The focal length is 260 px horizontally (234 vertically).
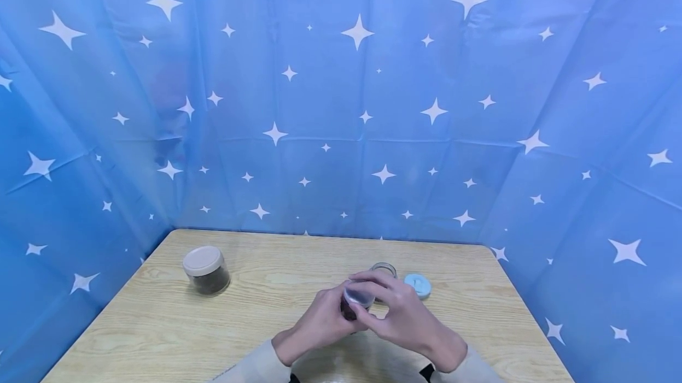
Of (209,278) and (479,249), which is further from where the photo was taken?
(479,249)

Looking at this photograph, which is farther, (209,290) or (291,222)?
(291,222)

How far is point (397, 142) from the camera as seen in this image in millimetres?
645

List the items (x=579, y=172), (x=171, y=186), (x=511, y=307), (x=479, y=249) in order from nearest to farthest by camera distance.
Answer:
1. (x=579, y=172)
2. (x=511, y=307)
3. (x=171, y=186)
4. (x=479, y=249)

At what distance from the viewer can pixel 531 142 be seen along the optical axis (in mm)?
601

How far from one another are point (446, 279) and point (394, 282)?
35.1 centimetres

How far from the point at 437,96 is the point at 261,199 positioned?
1.782 ft

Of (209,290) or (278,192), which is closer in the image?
(209,290)

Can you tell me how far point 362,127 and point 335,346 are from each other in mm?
540

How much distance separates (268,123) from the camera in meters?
0.605

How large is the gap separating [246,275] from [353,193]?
0.371 m

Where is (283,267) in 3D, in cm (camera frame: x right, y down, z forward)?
(-15.5, 22.8, 69.4)

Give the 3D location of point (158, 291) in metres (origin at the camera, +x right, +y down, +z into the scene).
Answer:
(-0.439, 0.267, 0.609)

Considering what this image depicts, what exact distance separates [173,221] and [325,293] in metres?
0.587

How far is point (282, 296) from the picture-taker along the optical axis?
24.53 inches

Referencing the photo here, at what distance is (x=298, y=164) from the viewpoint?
26.57 inches

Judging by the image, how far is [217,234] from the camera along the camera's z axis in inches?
31.37

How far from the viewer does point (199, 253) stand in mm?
582

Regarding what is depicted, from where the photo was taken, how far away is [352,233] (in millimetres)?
805

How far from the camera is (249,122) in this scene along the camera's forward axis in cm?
59.7

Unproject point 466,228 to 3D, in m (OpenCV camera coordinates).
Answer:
(0.375, 0.122, 0.782)

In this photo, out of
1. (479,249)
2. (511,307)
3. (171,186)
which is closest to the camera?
(511,307)

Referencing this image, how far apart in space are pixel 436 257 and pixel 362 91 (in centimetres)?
54.2
